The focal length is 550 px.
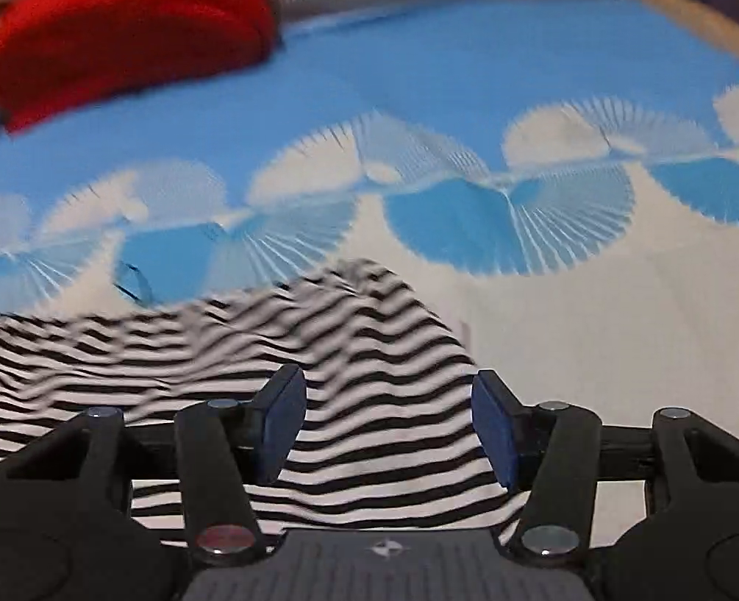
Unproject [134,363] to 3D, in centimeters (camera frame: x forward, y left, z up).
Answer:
(39.1, 17.9, -5.0)

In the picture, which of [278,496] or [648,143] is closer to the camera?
[278,496]

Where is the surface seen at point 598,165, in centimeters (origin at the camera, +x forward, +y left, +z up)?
(55.1, -25.1, 14.4)

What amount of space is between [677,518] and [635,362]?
35.0 centimetres

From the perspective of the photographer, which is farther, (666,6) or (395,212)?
(666,6)

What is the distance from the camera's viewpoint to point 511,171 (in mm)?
568

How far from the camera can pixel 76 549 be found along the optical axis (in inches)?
2.05

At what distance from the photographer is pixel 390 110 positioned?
0.71 meters

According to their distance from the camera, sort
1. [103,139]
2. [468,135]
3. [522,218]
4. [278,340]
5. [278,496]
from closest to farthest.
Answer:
[278,496] → [278,340] → [522,218] → [468,135] → [103,139]

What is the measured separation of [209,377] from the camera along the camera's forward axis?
1.175 feet

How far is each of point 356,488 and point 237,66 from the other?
83.4cm

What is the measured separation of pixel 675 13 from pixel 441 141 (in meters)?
0.68

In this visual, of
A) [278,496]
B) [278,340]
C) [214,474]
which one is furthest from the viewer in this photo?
[278,340]

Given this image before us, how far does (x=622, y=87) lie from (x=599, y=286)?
1.377ft

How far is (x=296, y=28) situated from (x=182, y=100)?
322 mm

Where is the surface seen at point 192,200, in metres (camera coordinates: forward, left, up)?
(0.623, 0.212, 0.116)

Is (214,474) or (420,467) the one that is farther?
(420,467)

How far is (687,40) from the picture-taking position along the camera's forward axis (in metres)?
0.77

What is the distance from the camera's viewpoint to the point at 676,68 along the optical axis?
69.9 centimetres

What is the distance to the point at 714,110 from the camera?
602 millimetres

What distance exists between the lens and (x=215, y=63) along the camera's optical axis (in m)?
0.90

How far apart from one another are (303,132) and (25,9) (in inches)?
25.49

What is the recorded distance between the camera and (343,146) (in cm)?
65.8
